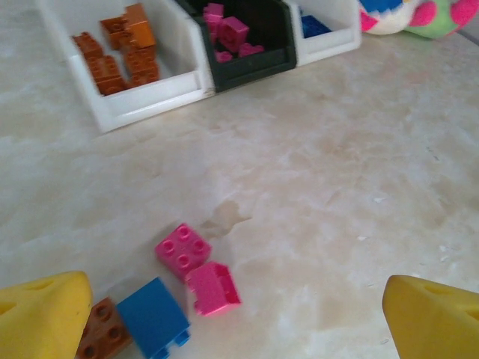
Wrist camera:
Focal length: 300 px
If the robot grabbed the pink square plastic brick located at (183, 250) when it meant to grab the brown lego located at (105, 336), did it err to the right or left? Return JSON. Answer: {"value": "right"}
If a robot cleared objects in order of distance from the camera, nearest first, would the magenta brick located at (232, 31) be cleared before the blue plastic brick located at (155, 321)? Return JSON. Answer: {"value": "no"}
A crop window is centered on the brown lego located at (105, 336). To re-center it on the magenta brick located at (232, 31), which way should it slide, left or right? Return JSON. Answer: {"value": "right"}
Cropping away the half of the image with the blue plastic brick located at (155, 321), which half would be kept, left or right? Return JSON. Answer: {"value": "right"}
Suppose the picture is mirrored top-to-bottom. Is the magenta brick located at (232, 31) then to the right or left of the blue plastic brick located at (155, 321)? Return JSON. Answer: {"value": "right"}
